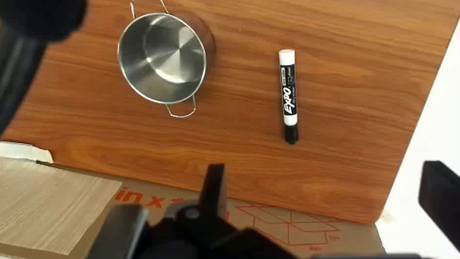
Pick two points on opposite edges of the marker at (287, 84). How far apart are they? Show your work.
True span ≈ 12.1 cm
Edge pixels: (286, 49), (291, 144)
Span in the image = √((291 - 286)² + (144 - 49)²) = 95 px
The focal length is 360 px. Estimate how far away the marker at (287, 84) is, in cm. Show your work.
Distance from the camera = focal length · true span / span in the image = 360 · 12.1 / 95 = 45.9 cm
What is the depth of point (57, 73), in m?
0.470
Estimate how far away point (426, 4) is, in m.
0.401
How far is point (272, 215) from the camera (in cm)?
50.8
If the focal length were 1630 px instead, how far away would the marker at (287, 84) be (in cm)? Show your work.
Distance from the camera = focal length · true span / span in the image = 1630 · 12.1 / 95 = 207.6 cm
